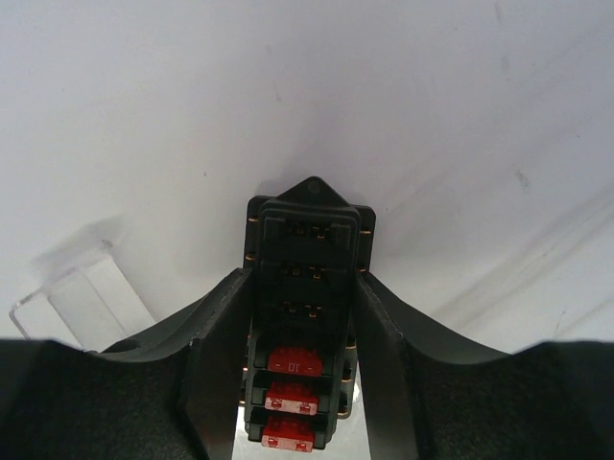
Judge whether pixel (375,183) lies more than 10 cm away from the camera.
Yes.

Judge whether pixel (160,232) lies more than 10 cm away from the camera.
Yes.

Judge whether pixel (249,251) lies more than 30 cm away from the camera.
No.

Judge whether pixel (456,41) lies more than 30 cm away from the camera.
No.

